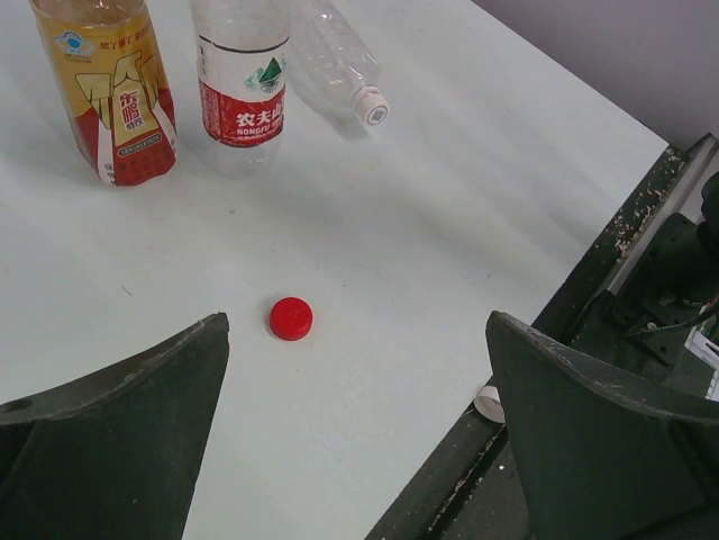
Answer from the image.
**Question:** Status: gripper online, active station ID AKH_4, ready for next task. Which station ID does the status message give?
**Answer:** Station AKH_4

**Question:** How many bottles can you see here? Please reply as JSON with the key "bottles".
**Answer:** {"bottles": 3}

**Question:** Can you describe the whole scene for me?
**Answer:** A white tabletop is seen from above, with drink bottles near the top left and a small round red cap lying by itself near the middle. Two dark gripper fingers reach in from the lower left and lower right. Along the right side, past the dark edge of the table, there is some dark equipment and a grey floor.

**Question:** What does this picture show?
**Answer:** It shows a gripper's two dark fingers over a white table with drink bottles and a small red cap on it.

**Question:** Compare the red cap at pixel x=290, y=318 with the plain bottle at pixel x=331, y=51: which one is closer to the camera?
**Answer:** The red cap

